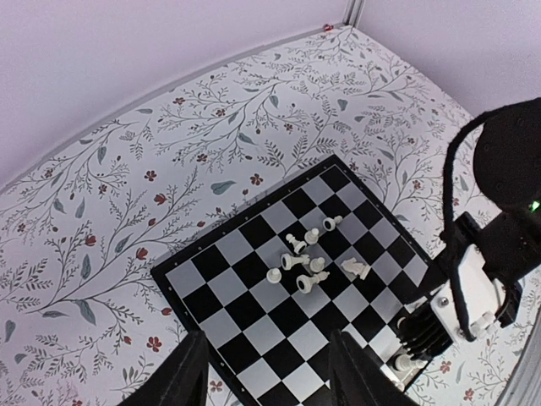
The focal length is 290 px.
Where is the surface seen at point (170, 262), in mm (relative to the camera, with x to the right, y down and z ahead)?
(-106, 69, 296)

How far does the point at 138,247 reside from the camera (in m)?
0.316

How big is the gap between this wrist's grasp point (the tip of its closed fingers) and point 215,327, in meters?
0.199

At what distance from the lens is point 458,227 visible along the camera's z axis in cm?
20.5

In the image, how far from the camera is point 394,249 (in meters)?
0.328

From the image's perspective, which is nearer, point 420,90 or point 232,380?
point 232,380

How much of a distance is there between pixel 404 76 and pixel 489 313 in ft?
1.783

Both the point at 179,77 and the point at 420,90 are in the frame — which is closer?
the point at 179,77

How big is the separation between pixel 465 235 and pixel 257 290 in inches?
8.17

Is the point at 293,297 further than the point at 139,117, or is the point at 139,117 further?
the point at 139,117

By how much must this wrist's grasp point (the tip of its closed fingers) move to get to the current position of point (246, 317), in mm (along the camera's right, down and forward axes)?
(-22, 69, 183)

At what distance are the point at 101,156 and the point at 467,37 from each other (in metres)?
0.742

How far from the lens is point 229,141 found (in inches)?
15.81

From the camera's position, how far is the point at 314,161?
399 millimetres

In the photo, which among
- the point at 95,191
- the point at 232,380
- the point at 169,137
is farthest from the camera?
the point at 169,137

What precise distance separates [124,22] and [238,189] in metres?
0.302

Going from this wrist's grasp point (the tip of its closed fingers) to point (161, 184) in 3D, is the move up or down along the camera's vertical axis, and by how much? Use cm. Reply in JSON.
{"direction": "up", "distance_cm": 7.0}

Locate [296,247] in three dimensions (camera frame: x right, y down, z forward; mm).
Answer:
(30, 52, 305)

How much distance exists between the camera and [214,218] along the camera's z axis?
343mm

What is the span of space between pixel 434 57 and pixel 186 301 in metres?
0.702

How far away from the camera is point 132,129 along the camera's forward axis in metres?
0.398

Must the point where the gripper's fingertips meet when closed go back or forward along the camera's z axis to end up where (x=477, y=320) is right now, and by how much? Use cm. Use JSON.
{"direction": "forward", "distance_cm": 4.9}

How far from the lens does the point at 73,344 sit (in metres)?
0.249

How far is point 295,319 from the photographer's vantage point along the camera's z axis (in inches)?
11.00

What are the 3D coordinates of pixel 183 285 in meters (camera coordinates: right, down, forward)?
(-0.090, 0.091, 0.286)

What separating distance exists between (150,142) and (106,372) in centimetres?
30.9

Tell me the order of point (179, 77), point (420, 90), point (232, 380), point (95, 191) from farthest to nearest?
1. point (420, 90)
2. point (179, 77)
3. point (95, 191)
4. point (232, 380)
